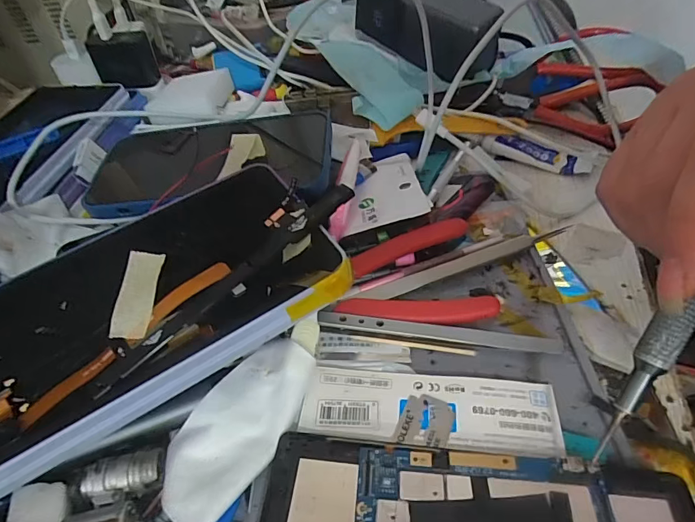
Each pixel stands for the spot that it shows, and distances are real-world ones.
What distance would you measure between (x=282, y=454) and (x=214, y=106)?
0.314m

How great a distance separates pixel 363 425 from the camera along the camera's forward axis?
0.621 ft

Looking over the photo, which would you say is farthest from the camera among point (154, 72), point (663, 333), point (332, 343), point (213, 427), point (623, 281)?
point (154, 72)

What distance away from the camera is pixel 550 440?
17.9 centimetres

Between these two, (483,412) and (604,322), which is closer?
(483,412)

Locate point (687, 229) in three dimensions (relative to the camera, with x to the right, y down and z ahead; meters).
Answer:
(0.105, -0.009, 0.135)

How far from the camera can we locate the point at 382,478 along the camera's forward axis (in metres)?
0.166

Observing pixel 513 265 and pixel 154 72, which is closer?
pixel 513 265

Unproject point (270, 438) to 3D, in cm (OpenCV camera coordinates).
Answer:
(-3.4, 7.9, 18.6)

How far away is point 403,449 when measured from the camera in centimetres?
17.4

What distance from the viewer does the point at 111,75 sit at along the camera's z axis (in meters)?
0.404

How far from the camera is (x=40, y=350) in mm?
191

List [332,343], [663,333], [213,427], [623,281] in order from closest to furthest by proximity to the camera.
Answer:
[663,333]
[213,427]
[332,343]
[623,281]

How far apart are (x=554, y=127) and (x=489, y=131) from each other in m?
0.062

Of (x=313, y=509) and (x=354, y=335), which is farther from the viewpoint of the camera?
(x=354, y=335)

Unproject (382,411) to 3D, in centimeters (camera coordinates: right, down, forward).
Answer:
(1.6, 7.0, 19.4)

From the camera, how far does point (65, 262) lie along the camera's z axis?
209 mm

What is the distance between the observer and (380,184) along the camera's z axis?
0.982 ft

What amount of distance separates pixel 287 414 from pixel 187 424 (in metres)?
0.045

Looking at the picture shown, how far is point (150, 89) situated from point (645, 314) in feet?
1.453

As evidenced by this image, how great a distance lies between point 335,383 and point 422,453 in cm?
5.3

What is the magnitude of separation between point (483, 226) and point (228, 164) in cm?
17.1

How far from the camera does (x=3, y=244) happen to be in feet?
0.858
